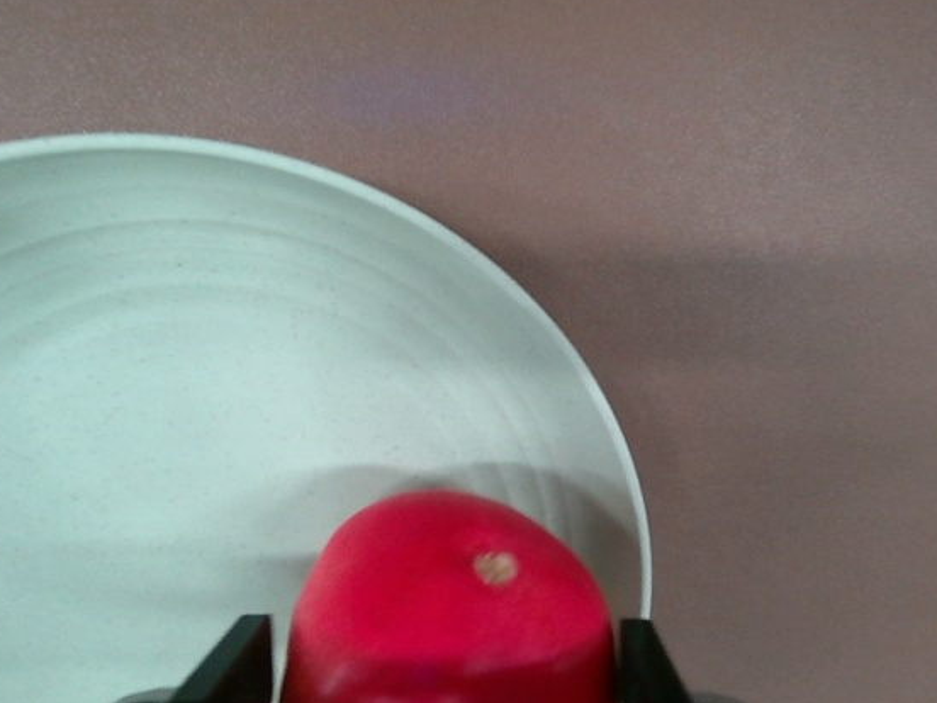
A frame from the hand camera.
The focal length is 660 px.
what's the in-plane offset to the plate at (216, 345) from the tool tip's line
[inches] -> 2.3 left, 2.9 up
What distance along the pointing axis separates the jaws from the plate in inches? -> 0.3
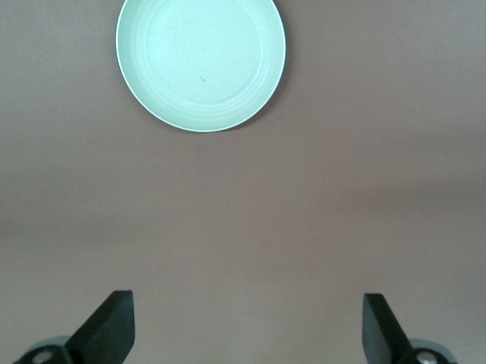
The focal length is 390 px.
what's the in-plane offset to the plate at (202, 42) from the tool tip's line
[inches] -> 3.5 left, 6.9 up
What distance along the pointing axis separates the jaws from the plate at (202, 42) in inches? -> 15.6
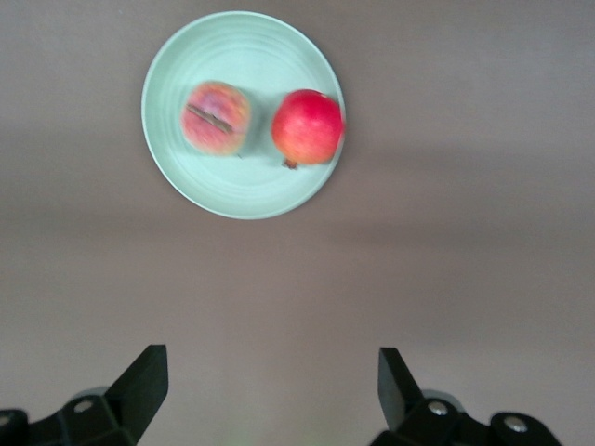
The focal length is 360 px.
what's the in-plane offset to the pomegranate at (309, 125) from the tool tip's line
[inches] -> 0.9 right, 5.3 up
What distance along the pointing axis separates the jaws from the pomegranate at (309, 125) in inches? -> 8.5
